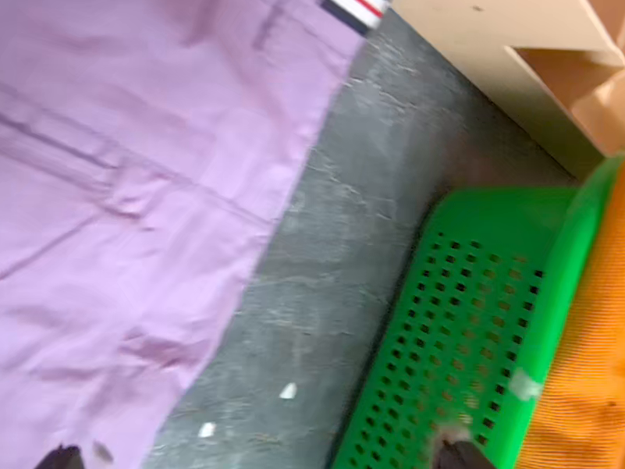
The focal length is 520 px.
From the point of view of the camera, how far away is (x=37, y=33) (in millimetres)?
135

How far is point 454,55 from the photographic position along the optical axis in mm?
278

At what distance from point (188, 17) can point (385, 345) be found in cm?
20.5

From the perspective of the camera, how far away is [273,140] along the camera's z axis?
203 mm

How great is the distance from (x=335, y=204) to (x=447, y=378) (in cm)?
9.5

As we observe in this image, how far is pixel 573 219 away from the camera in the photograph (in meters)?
0.229

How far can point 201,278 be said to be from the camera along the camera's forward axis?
8.08 inches

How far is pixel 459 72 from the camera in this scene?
307 mm

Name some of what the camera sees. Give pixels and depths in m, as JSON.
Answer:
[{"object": "bright green perforated plastic basket", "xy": [451, 324], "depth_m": 0.276}]

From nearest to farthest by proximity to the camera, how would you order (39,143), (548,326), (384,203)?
(39,143), (548,326), (384,203)

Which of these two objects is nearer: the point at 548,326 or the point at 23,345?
the point at 23,345

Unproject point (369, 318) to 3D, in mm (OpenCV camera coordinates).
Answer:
(31, 43, 311)

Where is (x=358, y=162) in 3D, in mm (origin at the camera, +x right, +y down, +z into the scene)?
(23, -36, 270)

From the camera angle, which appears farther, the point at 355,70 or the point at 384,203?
the point at 384,203

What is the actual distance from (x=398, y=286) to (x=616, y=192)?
0.425ft

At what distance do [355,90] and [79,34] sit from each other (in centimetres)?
14.4

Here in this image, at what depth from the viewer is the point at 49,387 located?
0.175 m

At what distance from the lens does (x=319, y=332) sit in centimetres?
28.5
